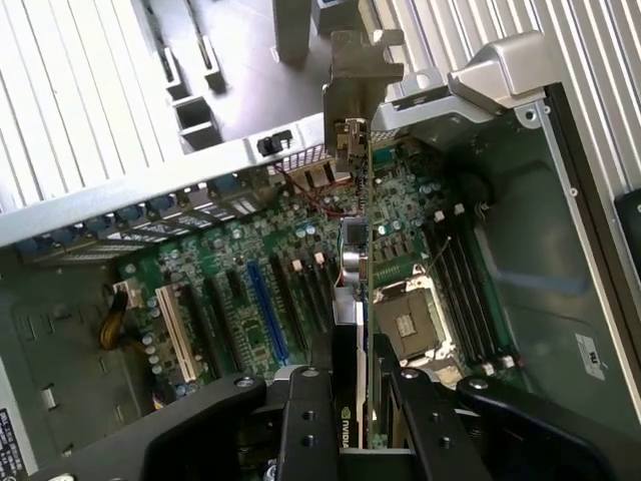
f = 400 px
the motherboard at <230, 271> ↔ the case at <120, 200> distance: 16 centimeters
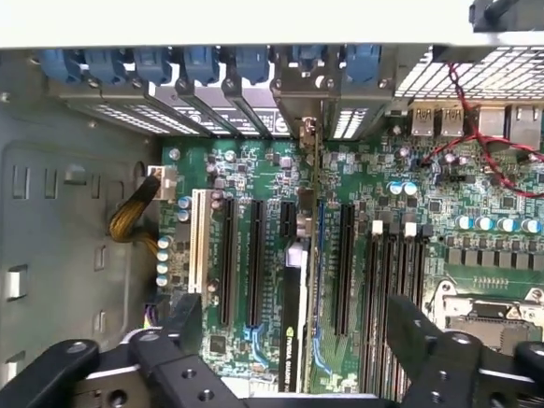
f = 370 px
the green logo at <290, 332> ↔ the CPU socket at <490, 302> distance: 14 centimeters
